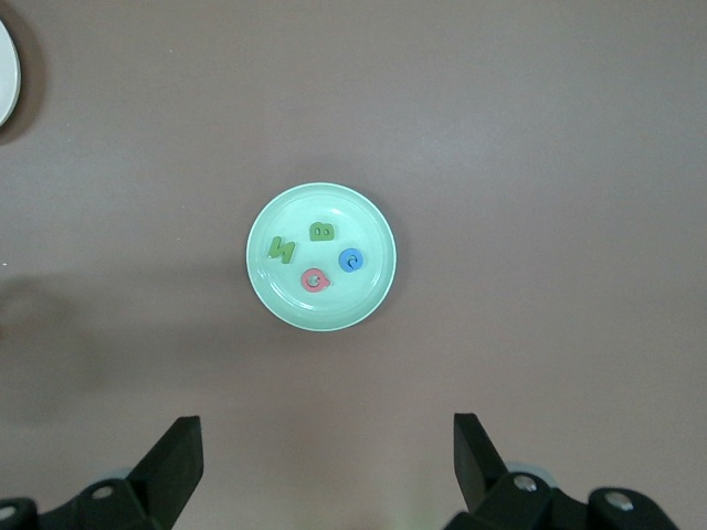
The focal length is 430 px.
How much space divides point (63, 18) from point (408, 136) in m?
0.469

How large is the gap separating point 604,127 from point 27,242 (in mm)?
802

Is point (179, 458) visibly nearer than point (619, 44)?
Yes

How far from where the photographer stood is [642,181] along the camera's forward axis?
1.846 feet

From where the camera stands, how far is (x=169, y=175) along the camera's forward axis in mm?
576

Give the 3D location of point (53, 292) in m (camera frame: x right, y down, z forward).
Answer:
(-0.433, 0.036, 0.606)

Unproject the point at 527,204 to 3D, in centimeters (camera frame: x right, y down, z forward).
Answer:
(23.0, -8.3, 57.2)

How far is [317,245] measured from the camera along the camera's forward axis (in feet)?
1.916

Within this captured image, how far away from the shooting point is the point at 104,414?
2.084 ft

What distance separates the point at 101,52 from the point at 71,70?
4.7cm

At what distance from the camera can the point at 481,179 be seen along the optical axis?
56.8 cm

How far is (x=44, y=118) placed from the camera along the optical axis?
567 millimetres

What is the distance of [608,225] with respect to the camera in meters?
0.573

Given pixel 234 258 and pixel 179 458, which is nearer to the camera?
pixel 179 458

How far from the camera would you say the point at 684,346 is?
0.598 metres

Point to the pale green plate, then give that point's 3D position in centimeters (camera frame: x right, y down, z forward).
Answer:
(370, 304), at (2.0, 5.0, 57.8)

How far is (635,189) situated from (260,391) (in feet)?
1.936
